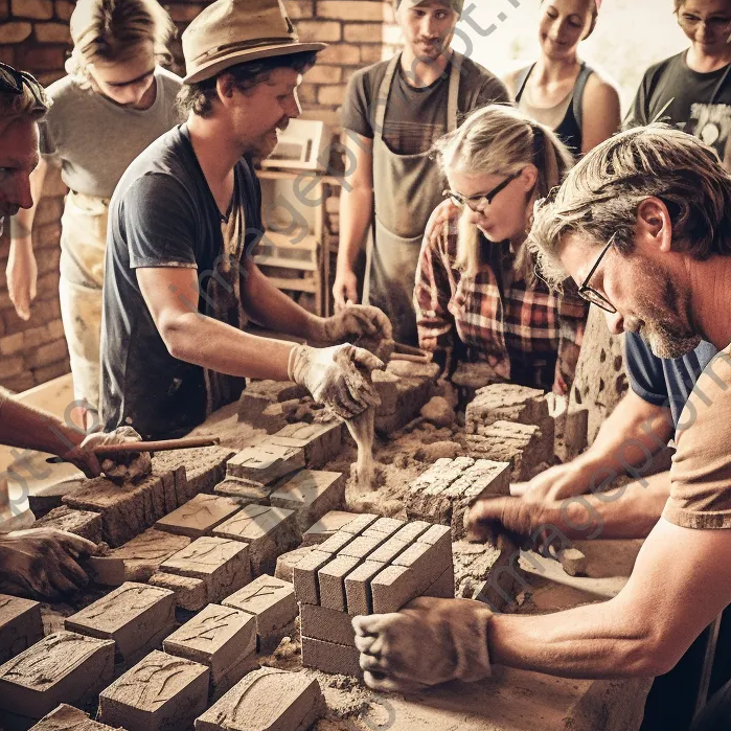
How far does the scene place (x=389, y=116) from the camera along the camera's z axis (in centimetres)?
505

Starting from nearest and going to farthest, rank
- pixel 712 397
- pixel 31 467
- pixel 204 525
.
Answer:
pixel 712 397 < pixel 204 525 < pixel 31 467

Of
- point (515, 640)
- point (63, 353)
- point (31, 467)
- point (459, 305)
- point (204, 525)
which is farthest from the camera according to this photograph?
point (63, 353)

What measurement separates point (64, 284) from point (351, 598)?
3.72 metres

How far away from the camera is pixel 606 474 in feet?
9.90

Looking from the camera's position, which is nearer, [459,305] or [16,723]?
[16,723]

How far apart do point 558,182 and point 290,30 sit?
125cm

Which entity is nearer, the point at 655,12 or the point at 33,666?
the point at 33,666

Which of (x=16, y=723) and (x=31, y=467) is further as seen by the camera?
(x=31, y=467)

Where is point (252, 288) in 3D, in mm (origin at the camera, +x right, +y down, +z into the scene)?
(-503, -342, 4037)

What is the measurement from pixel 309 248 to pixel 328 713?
5.47m

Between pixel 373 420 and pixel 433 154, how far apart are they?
6.71 feet

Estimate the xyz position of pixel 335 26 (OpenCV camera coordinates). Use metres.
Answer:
(-0.22, -2.55, 6.95)

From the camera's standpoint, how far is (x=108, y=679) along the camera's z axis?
222cm

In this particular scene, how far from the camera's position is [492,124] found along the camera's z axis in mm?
3656

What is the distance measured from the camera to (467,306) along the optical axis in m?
4.05

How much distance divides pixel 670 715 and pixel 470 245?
219cm

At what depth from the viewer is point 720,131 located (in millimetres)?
4745

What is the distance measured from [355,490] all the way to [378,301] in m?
2.19

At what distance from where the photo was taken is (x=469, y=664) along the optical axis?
85.7 inches

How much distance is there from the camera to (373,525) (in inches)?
100

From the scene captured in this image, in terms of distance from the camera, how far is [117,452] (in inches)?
120

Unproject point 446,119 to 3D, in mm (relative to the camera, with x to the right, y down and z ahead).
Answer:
(436, -1317, 4894)
